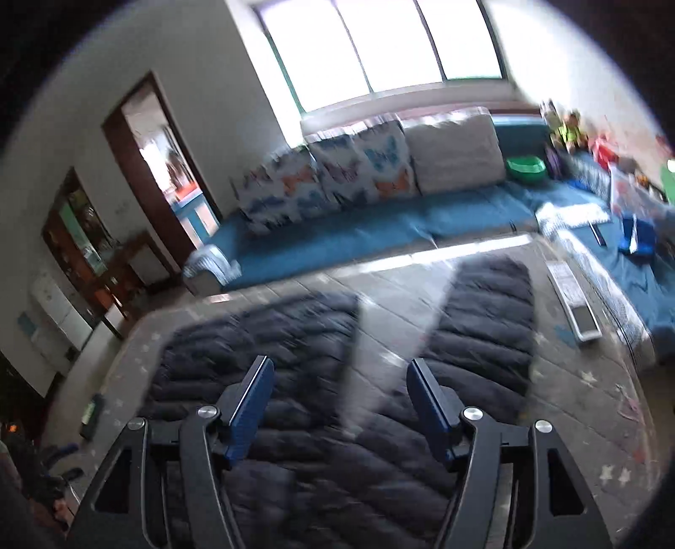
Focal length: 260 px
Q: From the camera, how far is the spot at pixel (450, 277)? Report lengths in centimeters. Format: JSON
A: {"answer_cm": 34.9}
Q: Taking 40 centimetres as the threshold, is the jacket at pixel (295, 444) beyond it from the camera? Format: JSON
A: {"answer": false}
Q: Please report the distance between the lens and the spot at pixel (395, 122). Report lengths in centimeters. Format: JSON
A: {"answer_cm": 105.8}
